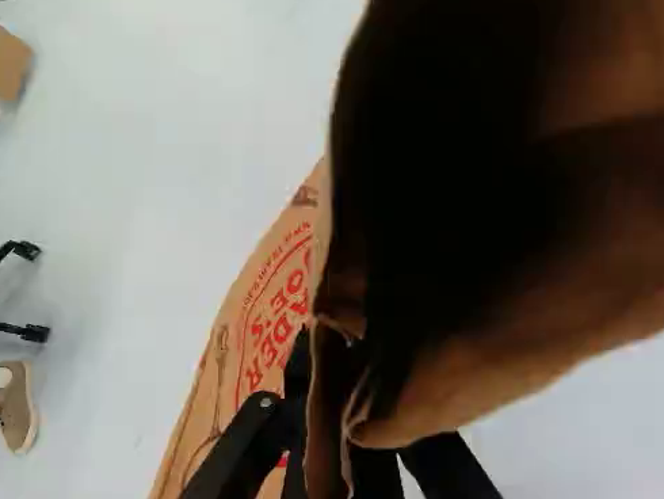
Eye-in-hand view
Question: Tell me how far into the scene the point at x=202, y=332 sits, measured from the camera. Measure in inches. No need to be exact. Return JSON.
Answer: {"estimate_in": 41}

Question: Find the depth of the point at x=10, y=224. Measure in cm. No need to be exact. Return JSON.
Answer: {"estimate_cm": 135}

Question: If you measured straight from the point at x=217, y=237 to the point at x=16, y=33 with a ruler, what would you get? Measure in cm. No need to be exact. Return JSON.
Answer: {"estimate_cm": 202}

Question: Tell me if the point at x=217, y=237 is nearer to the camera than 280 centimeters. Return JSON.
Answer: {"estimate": true}

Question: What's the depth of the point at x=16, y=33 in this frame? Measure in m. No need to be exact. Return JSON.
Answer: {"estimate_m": 1.93}

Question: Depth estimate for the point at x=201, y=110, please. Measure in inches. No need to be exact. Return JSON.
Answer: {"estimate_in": 56}

